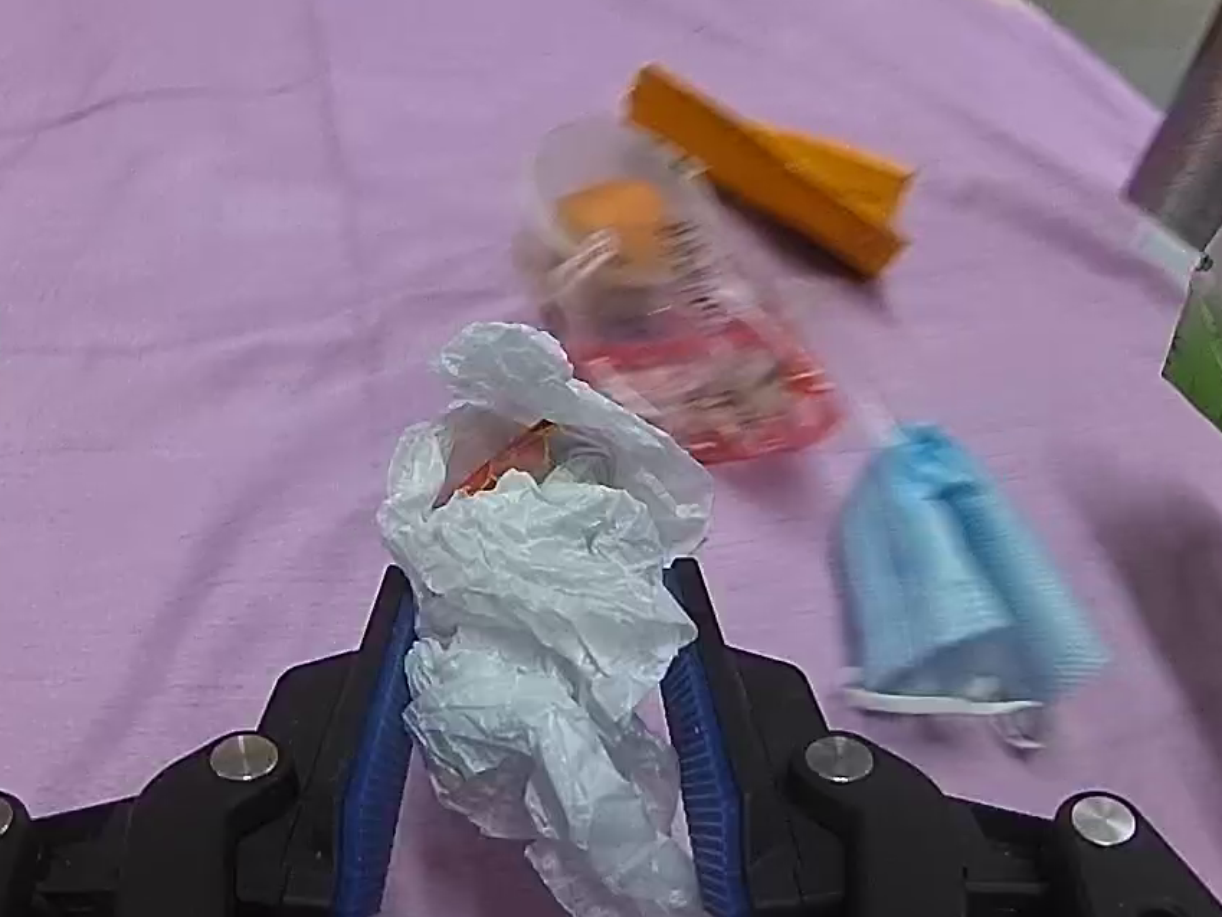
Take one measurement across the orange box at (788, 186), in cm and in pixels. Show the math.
Real size ≈ 10.1 cm
Opposite edges: (626, 120), (903, 233)
Apparent size = sqrt((903 - 626)^2 + (233 - 120)^2) = 299 px
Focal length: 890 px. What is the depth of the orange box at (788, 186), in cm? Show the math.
Distance from the camera = focal length * real size / apparent size = 890 * 10.1 / 299 = 30.1 cm
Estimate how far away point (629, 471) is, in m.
0.122
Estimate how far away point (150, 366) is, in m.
0.211
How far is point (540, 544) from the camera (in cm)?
10.5
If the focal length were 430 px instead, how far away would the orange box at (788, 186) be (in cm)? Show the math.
Distance from the camera = focal length * real size / apparent size = 430 * 10.1 / 299 = 14.5 cm
